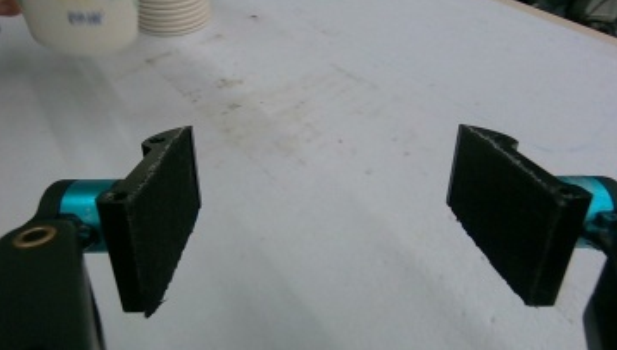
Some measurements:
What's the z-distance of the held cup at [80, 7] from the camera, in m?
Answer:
0.164 metres
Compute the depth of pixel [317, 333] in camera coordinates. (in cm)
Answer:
17.0 centimetres
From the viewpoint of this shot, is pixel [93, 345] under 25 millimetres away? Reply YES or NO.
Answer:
NO
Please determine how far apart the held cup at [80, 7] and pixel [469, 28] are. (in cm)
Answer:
34.8 centimetres
